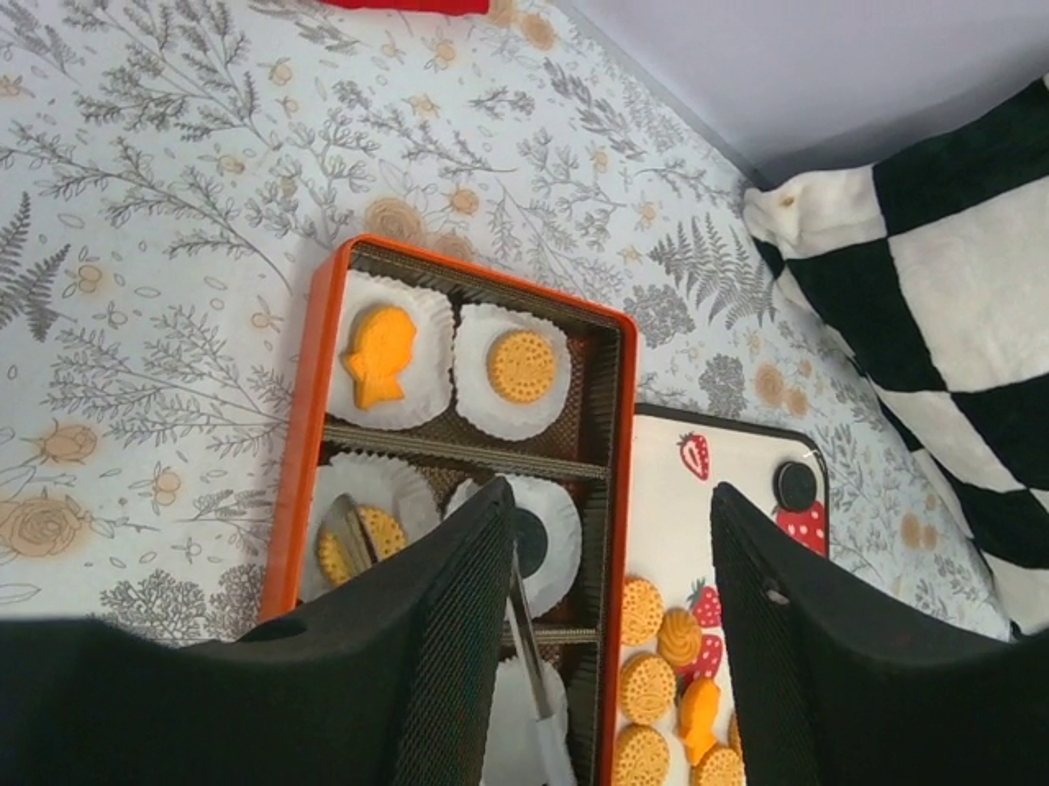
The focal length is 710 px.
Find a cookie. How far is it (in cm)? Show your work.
Location: (648, 675)
Edges: (646, 652), (646, 724)
Size in the image = 724 − 652 = 72 px
Real size ≈ 5.0 cm
Depth = focal length × real size / size in the image = 710 × 5.0 / 72 = 49.3 cm
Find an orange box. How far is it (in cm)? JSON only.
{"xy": [576, 454], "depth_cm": 49.5}
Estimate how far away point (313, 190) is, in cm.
41.6
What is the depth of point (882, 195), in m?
0.586
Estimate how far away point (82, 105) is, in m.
0.351
